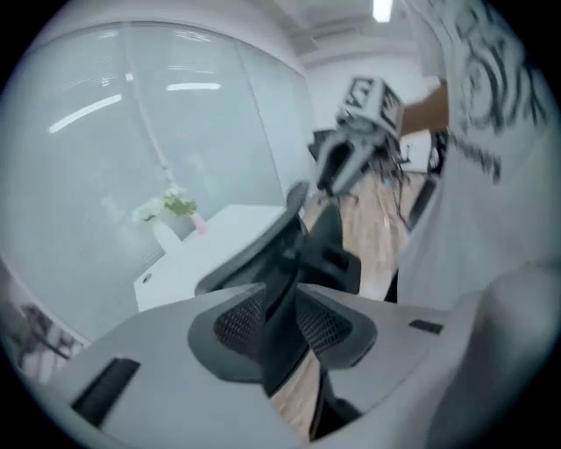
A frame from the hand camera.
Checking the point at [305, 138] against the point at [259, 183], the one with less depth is the point at [259, 183].
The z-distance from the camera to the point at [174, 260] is 55.4 cm.
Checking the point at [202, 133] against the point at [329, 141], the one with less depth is the point at [329, 141].
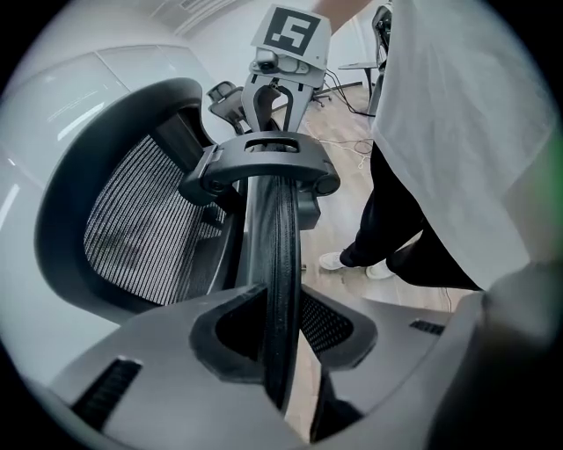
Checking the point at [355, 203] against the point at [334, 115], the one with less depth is the point at [355, 203].
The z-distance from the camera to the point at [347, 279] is 73.8 cm.
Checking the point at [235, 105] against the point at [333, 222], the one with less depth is the point at [333, 222].
